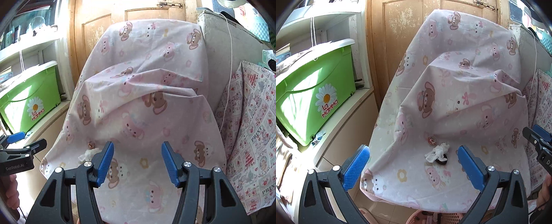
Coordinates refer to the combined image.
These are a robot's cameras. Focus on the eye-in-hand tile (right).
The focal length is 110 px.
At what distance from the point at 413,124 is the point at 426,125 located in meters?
0.040

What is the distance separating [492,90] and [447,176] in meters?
0.234

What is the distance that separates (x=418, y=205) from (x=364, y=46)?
0.605 meters

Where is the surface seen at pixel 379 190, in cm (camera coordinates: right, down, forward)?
(-8.1, 18.0, 19.7)

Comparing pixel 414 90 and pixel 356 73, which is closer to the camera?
pixel 414 90

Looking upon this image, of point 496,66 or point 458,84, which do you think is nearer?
point 458,84

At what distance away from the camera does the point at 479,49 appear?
29.1 cm

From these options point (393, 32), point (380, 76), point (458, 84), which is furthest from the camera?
point (380, 76)

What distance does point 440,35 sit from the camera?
300 mm

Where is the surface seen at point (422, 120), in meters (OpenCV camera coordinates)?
(0.027, 0.017, 0.301)

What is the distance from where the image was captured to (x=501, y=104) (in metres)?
0.199

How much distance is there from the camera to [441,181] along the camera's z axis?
218mm

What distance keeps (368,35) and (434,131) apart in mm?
626

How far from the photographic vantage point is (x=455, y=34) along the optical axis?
0.955 feet

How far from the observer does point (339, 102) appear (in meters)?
0.375

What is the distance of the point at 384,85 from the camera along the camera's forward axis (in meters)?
0.701

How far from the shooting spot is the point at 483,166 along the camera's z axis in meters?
0.063
